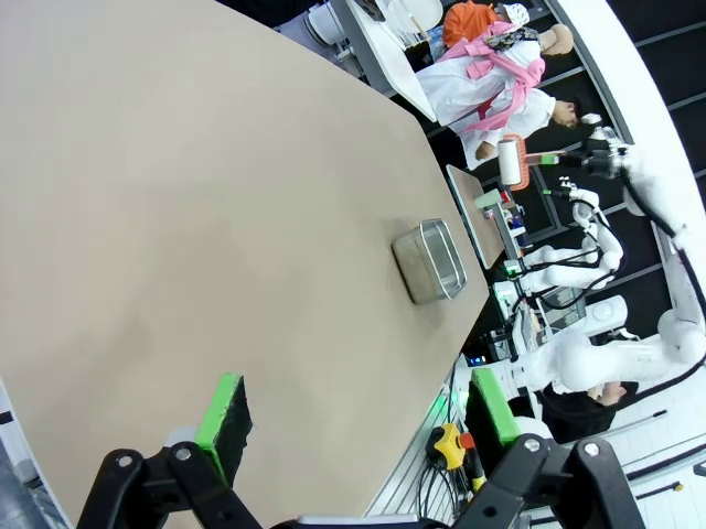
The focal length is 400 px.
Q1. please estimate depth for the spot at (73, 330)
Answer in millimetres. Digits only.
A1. 179

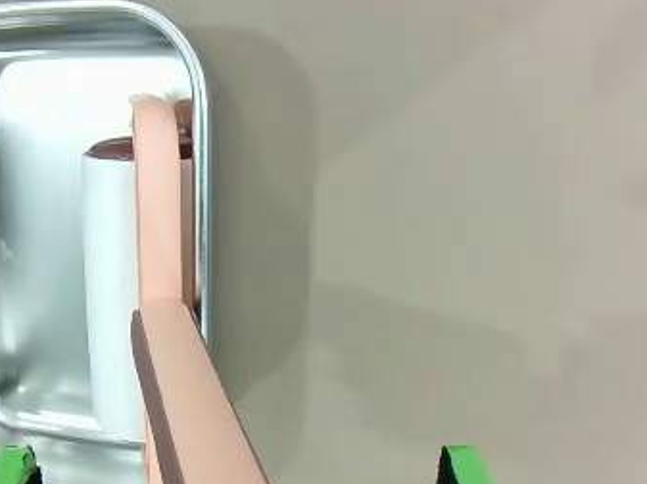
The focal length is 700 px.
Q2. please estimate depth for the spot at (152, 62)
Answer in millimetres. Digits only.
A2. 245

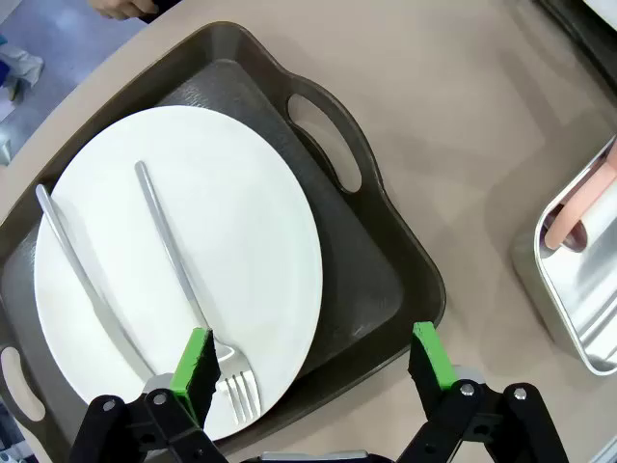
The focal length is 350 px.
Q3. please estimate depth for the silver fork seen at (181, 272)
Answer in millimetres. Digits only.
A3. 251

